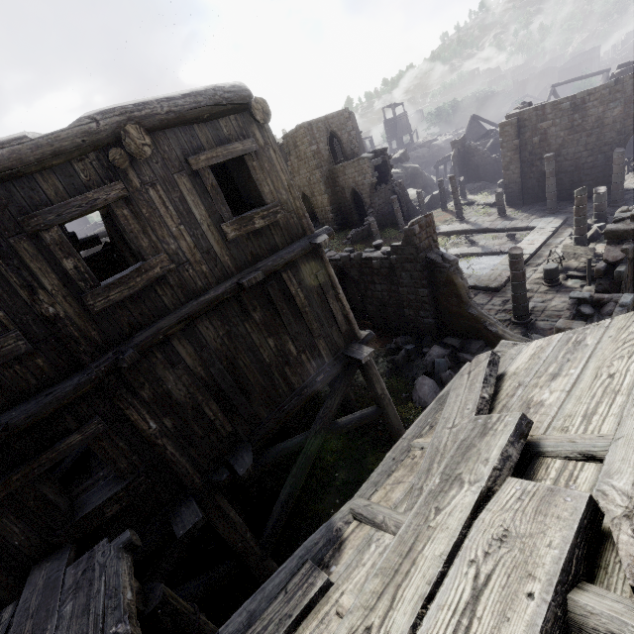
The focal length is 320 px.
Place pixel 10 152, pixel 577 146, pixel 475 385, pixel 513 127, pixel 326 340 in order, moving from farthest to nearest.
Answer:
pixel 513 127
pixel 577 146
pixel 326 340
pixel 10 152
pixel 475 385

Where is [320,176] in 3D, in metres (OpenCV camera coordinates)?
(0.35, -13.98, 31.62)

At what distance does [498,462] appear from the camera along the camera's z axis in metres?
1.96

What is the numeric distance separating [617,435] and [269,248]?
18.2 ft

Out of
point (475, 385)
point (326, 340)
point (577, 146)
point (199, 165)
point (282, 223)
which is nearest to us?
point (475, 385)

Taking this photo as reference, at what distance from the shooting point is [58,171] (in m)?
4.23

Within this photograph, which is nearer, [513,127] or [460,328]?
[460,328]

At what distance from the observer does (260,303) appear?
6152 millimetres

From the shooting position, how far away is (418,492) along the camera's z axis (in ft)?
8.30

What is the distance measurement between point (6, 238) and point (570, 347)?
658 cm

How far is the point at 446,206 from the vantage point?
3231 cm

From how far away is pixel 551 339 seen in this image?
11.6 ft

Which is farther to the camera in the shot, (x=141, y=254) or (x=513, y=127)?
(x=513, y=127)

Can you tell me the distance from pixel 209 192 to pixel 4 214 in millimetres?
2643

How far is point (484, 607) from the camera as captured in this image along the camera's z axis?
4.55 feet

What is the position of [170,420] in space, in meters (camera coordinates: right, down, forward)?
(-2.46, 1.74, 5.33)

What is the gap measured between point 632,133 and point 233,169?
2652 centimetres

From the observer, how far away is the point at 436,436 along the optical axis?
2.95 meters

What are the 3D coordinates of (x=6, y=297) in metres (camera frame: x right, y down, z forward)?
(-3.96, -0.25, 4.05)

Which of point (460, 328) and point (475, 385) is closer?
point (475, 385)

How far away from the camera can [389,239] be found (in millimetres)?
28562

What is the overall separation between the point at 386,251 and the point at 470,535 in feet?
40.4

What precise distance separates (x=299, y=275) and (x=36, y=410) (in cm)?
466
